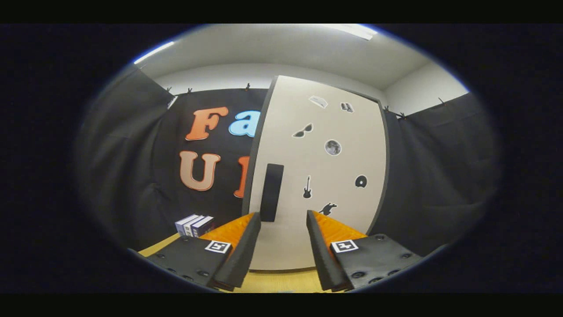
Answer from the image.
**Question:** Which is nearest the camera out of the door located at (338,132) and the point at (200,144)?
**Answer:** The closer one is the door located at (338,132).

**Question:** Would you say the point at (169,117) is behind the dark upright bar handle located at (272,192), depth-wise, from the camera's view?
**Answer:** Yes.

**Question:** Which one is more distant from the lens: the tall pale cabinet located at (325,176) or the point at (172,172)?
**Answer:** Farther: the point at (172,172)

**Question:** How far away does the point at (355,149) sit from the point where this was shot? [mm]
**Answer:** It's about 371 millimetres away.

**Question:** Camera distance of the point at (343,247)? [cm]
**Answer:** Close to 7.1 centimetres.

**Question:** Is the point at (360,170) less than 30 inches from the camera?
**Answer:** Yes.

